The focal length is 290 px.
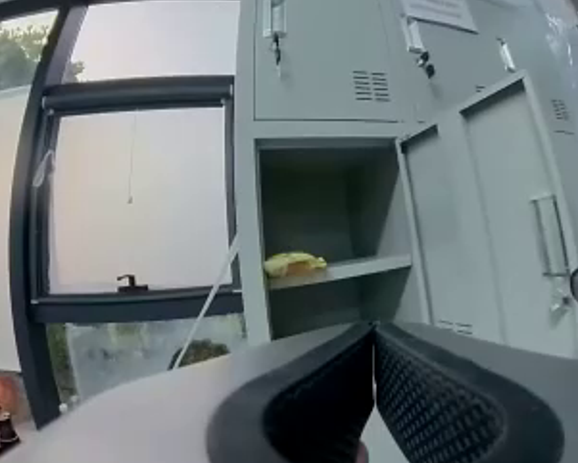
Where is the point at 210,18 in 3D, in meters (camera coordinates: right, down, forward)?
(-0.452, -1.035, 1.248)

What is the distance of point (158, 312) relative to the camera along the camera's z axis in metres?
1.04

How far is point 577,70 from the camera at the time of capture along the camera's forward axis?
0.60m

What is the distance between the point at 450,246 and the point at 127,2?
182.9 cm

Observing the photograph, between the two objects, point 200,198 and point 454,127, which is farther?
point 200,198

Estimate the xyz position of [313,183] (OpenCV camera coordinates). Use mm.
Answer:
(71, -141, 850)

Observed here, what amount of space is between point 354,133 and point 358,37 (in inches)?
8.26

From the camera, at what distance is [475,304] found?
33.3cm

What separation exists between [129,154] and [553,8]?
3.04 m

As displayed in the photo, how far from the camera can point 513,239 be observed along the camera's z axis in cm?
28.1

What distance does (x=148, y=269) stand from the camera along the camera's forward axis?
108.5cm

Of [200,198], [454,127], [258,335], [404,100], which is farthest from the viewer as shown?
[200,198]

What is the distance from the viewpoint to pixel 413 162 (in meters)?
0.44

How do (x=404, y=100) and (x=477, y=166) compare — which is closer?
(x=477, y=166)

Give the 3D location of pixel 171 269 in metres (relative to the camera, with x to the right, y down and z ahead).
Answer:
(-0.429, 0.144, 1.090)

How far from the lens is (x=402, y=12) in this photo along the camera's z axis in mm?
481

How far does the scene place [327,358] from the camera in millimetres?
87

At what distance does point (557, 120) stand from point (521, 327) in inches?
24.51

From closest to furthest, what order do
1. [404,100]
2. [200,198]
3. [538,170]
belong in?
1. [538,170]
2. [404,100]
3. [200,198]

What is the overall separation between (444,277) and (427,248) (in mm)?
56

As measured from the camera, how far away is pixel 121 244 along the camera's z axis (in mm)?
1082

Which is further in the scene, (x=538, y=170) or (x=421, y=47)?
(x=421, y=47)

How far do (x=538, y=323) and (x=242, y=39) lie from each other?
60.8 cm
